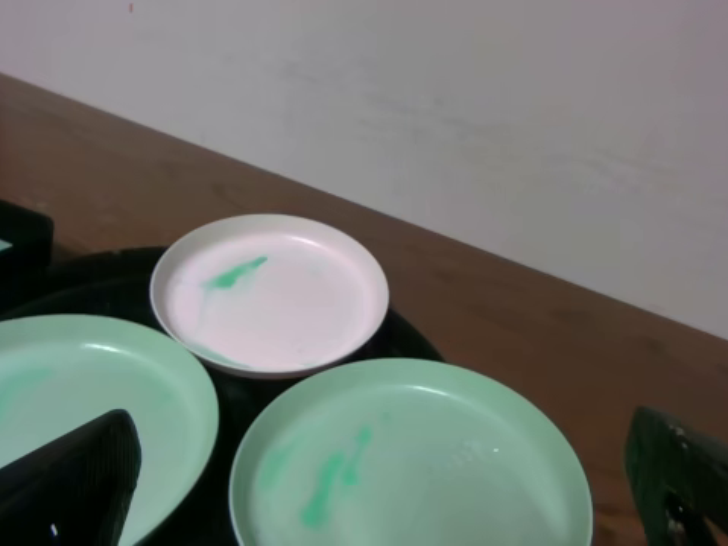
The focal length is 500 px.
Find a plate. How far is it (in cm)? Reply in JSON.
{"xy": [398, 453], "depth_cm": 29.9}
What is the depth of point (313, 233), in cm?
45.9
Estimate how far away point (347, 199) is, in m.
0.66
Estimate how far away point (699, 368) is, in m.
0.47
